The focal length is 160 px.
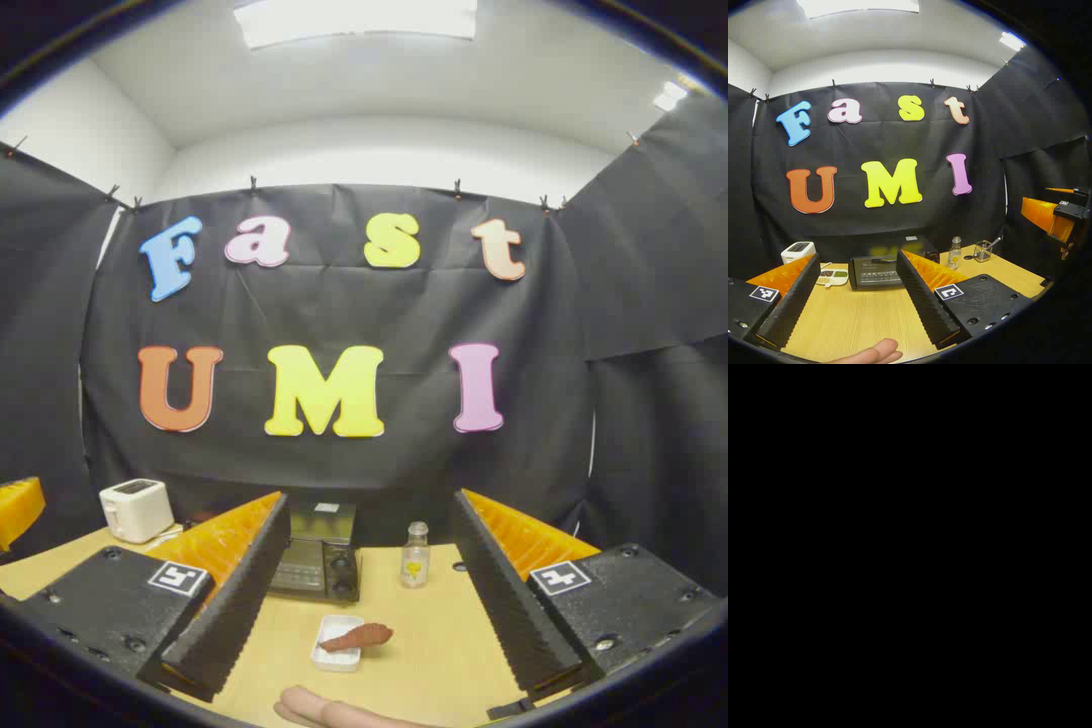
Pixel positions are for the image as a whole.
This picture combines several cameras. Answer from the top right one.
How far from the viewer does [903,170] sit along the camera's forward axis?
935 millimetres

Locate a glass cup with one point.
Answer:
(982, 250)

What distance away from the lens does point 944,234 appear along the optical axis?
0.945m

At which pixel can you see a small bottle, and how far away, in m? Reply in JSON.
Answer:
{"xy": [954, 252], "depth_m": 0.619}

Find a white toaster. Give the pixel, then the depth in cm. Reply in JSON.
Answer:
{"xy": [798, 251], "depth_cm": 50.5}

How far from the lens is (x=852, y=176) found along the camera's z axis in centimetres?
84.8

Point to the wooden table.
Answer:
[851,318]

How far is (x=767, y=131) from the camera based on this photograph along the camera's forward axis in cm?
68.1

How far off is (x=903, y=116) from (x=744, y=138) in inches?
40.99

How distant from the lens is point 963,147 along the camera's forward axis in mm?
1009

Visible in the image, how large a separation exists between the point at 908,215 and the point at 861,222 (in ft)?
0.890

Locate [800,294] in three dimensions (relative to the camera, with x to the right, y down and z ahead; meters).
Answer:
(-0.061, 0.084, 0.061)

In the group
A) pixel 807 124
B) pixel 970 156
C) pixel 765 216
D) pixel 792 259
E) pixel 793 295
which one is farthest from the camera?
pixel 970 156

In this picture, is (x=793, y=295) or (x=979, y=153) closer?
(x=793, y=295)

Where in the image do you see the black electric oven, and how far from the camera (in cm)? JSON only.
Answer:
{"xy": [873, 270], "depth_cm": 48.6}

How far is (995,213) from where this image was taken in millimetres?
1047

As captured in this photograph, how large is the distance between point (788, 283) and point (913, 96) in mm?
1249

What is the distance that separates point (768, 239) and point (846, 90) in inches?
49.06

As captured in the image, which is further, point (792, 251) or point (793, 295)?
point (792, 251)

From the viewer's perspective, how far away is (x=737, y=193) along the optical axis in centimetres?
48.0

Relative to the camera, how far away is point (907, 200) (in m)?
0.921

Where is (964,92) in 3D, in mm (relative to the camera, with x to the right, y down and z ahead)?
(509, -783, 1069)
